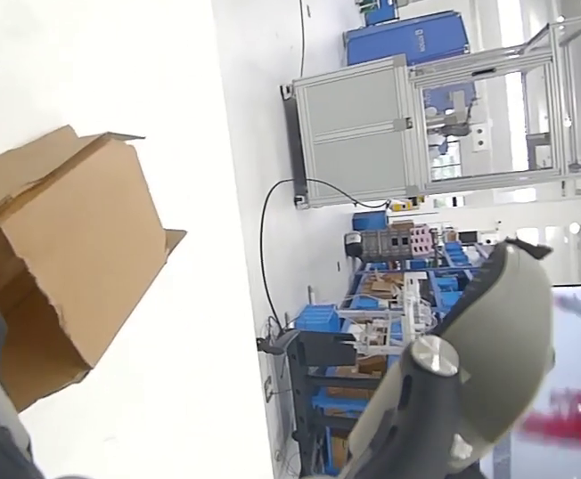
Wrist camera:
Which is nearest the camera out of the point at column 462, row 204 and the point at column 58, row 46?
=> the point at column 58, row 46
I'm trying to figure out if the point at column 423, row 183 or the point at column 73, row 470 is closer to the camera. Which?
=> the point at column 73, row 470
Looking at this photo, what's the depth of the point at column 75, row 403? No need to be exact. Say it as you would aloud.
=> one foot
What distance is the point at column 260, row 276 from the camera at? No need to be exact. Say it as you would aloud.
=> eight feet
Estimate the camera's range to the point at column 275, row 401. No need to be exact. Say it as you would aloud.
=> eight feet
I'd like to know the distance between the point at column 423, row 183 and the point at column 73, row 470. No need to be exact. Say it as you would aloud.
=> ten feet
